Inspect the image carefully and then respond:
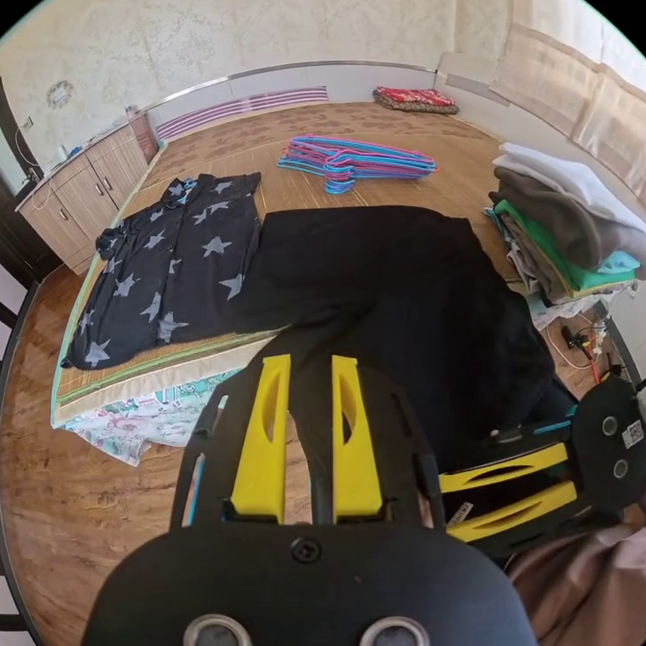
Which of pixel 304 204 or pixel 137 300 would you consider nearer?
pixel 137 300

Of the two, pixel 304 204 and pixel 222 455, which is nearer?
pixel 222 455

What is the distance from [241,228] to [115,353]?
428mm

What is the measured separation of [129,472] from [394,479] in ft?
4.428

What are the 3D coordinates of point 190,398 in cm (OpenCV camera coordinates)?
(-25.5, 13.9, 41.7)

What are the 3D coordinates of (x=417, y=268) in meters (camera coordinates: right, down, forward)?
(0.180, -0.108, 0.455)

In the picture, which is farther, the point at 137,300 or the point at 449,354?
the point at 137,300

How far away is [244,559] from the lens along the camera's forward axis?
0.119ft

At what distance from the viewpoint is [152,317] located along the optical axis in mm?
455

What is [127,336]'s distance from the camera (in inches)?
17.47

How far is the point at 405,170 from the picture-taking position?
0.691m

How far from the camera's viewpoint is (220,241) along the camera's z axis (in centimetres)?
58.7

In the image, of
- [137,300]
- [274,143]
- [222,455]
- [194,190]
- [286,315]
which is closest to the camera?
[222,455]

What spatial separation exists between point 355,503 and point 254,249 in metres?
0.571

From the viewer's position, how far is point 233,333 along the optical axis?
43.4cm

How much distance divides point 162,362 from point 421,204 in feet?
2.492

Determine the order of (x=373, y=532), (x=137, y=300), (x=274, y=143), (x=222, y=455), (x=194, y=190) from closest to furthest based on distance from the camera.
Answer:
(x=373, y=532)
(x=222, y=455)
(x=137, y=300)
(x=194, y=190)
(x=274, y=143)

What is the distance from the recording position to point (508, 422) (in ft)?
0.856

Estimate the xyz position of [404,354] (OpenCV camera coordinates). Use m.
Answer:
(0.118, 0.043, 0.347)

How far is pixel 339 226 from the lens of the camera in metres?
0.548

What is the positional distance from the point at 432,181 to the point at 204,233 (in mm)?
748

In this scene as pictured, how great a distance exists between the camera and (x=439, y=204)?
2.150 ft

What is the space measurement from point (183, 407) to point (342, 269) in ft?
1.385
